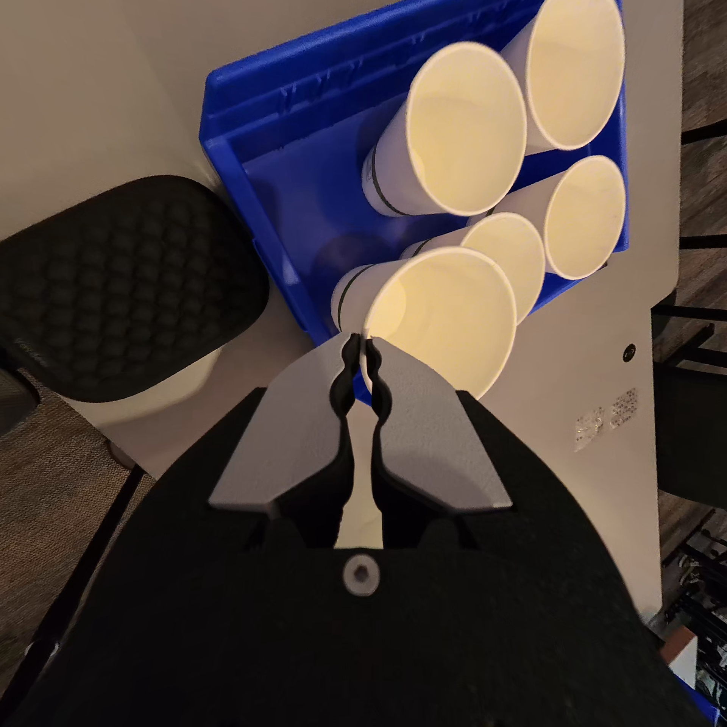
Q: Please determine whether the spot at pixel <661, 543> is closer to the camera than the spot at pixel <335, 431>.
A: no
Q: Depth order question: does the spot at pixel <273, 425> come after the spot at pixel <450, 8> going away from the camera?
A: no
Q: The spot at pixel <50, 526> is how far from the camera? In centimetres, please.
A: 89.8 centimetres
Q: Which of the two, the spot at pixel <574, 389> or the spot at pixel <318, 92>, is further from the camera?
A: the spot at pixel <574, 389>
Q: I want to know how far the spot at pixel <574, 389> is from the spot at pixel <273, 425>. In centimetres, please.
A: 59.5 centimetres
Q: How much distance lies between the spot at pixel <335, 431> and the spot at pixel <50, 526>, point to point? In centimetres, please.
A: 131.1 centimetres
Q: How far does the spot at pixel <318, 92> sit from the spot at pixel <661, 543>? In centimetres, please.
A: 408.8 centimetres
